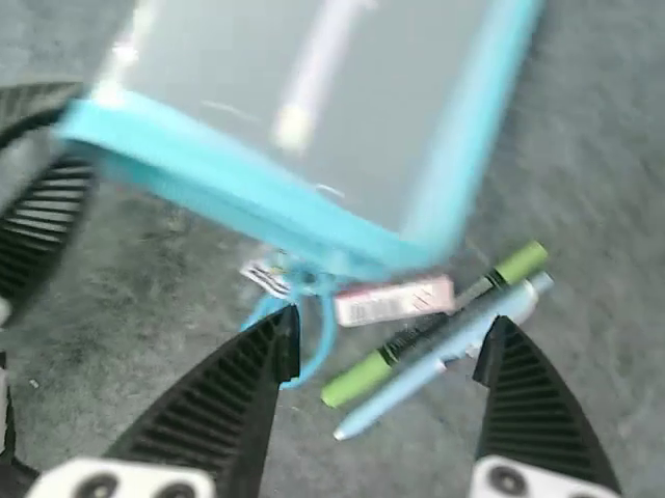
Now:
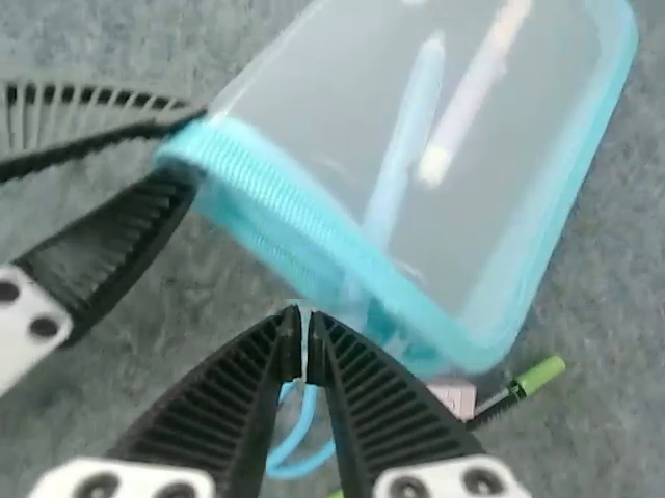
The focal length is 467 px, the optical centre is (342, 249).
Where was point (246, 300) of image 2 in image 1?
[220, 239]
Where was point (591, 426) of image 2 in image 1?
[579, 295]
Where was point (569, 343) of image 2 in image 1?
[544, 220]
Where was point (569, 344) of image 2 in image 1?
[544, 221]
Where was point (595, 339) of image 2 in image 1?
[571, 210]
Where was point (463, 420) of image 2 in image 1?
[447, 312]
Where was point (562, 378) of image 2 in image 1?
[541, 254]
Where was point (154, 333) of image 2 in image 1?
[149, 284]
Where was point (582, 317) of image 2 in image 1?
[554, 192]
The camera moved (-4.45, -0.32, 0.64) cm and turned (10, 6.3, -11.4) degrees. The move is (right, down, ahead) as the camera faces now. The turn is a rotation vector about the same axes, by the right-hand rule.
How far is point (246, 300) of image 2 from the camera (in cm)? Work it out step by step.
Same point in image 1: (220, 239)
Lens distortion: small
Without the rotation = (220, 239) rotated by (-10, -6.3, 11.4) degrees = (159, 291)
Disparity in x = 159 - 246 = -87 px
Pixels from centre = 159 - 342 = -183 px
Depth = (focal length * move right - pixels from centre * move ahead) / disparity = (467 * (-4.45) - (-183) * 0.64) / (-87) = (-2078.15 - (-117.12)) / (-87) = -1961.03 / (-87) = 22.5 cm
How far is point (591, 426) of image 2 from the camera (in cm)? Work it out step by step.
Same point in image 1: (579, 295)
Lens distortion: small
Without the rotation = (579, 295) rotated by (-10, -6.3, 11.4) degrees = (504, 416)
Disparity in x = 504 - 591 = -87 px
Pixels from centre = 504 - 342 = 162 px
Depth = (focal length * move right - pixels from centre * move ahead) / disparity = (467 * (-4.45) - 162 * 0.64) / (-87) = (-2078.15 - 103.68) / (-87) = -2181.83 / (-87) = 25.1 cm
